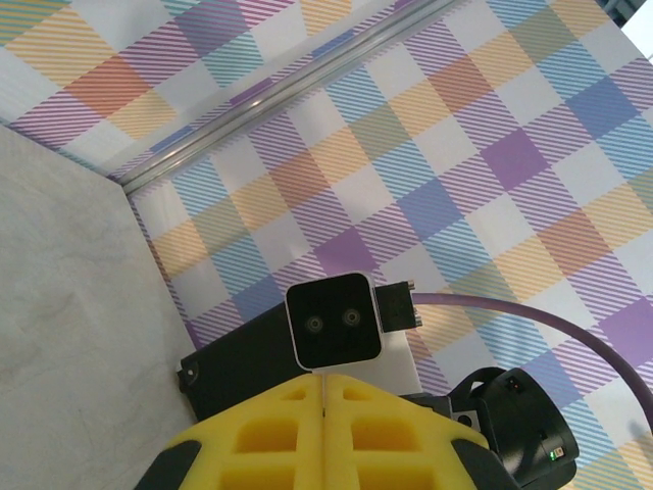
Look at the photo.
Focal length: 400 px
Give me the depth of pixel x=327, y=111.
About 77.4 centimetres.
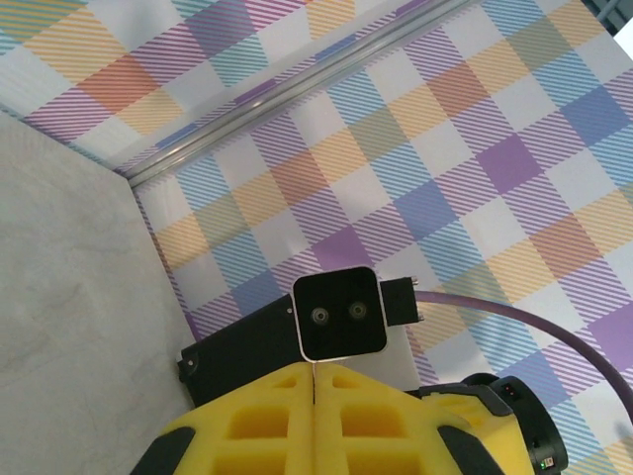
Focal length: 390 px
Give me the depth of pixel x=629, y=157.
About 68.4 centimetres.
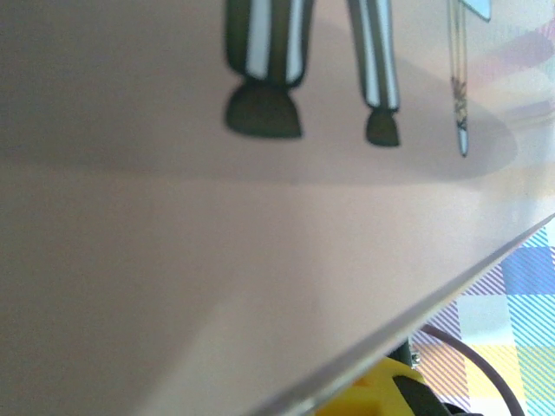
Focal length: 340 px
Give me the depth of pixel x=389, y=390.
About 5.8 centimetres.
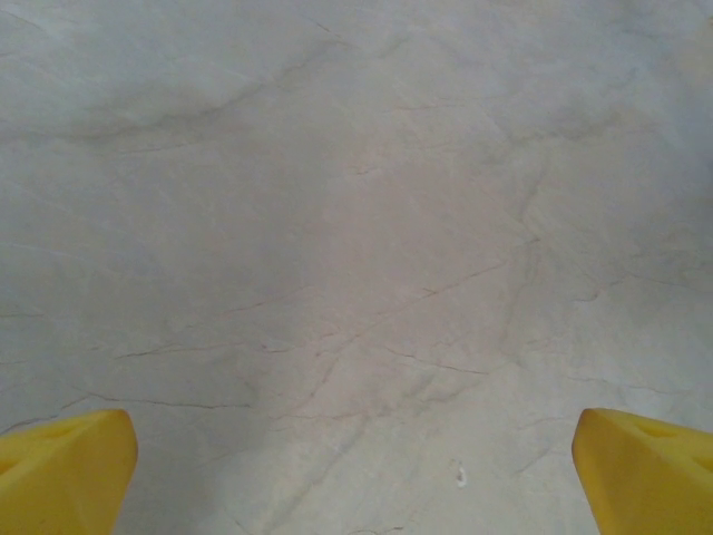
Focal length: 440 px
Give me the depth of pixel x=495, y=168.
About 30.0 centimetres.
